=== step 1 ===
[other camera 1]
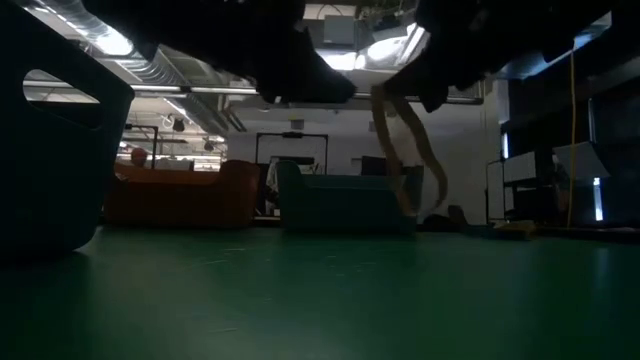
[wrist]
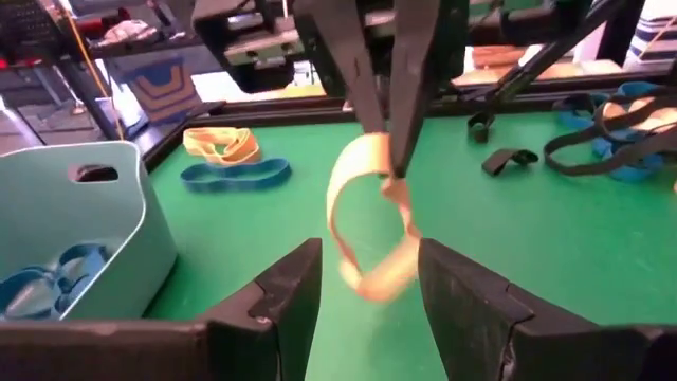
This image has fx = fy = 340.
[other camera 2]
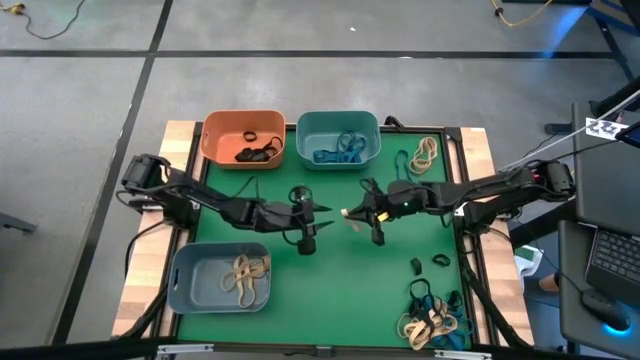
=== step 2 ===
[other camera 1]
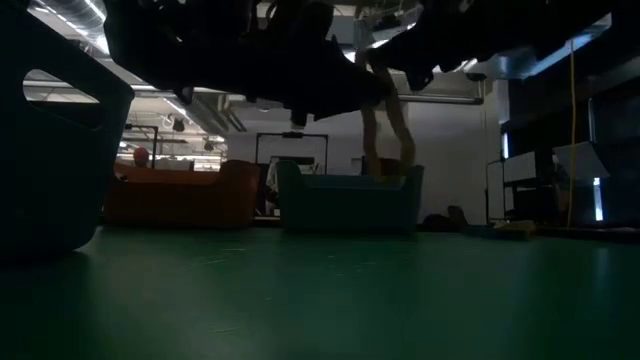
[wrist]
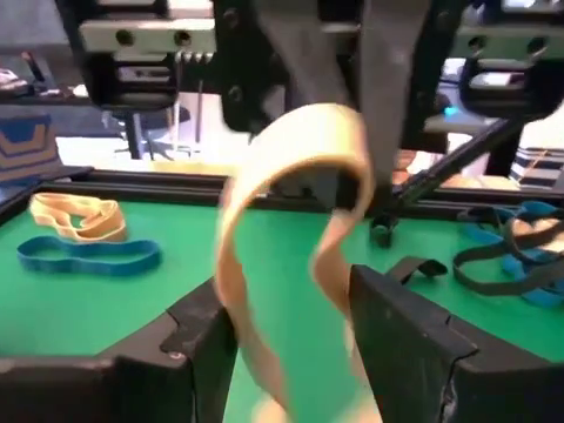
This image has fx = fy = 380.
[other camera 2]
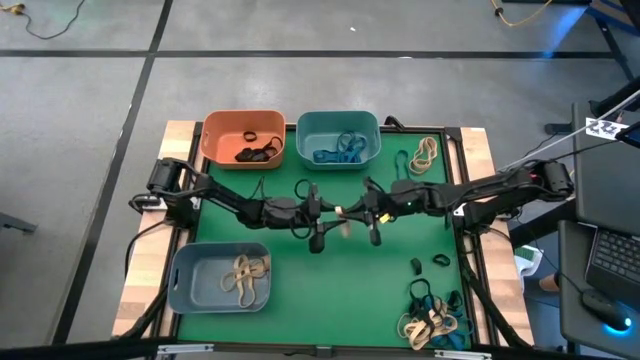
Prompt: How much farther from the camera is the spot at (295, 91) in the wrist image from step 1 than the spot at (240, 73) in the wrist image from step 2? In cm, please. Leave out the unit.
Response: 50.6

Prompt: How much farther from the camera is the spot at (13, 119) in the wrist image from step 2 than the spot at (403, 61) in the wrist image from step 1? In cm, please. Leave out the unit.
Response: 227.2

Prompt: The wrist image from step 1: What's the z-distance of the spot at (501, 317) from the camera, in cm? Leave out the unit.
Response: 6.2

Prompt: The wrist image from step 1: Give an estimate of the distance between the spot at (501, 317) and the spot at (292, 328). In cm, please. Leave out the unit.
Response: 3.8

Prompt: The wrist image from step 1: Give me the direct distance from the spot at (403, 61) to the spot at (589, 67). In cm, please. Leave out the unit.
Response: 57.3

